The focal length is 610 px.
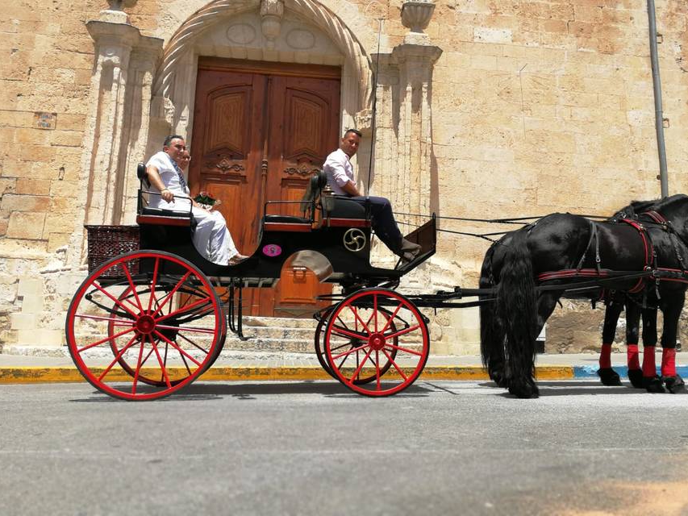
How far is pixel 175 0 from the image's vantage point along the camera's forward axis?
885cm

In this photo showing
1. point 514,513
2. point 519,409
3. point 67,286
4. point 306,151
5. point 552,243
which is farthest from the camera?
point 306,151

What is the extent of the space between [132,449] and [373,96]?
279 inches

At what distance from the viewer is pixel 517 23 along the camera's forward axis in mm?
9571

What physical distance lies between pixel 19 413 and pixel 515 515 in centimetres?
289

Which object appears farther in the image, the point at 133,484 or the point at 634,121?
the point at 634,121

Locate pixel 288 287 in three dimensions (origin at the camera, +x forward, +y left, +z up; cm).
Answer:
(867, 79, -42)

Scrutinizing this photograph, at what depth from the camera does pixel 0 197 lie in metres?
8.34

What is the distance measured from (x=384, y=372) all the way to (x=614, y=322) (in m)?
2.30

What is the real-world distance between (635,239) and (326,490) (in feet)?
13.3

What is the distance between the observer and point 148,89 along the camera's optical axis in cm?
848

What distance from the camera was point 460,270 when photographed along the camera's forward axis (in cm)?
887

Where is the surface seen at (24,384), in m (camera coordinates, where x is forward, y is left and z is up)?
(5.26, 2.72, -1.08)

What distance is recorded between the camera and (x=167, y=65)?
8.61m

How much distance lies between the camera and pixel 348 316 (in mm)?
7919

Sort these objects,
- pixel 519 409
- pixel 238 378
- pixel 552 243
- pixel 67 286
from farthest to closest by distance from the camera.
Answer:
pixel 67 286
pixel 238 378
pixel 552 243
pixel 519 409

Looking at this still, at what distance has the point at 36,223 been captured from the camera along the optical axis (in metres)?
8.33

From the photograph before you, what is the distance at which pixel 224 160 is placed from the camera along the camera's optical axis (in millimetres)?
8949

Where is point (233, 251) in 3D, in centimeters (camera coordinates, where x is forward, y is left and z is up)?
(456, 82, 5)

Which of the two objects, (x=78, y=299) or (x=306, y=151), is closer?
(x=78, y=299)

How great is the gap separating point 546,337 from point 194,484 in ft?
24.6

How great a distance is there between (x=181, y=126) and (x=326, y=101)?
2.16 m
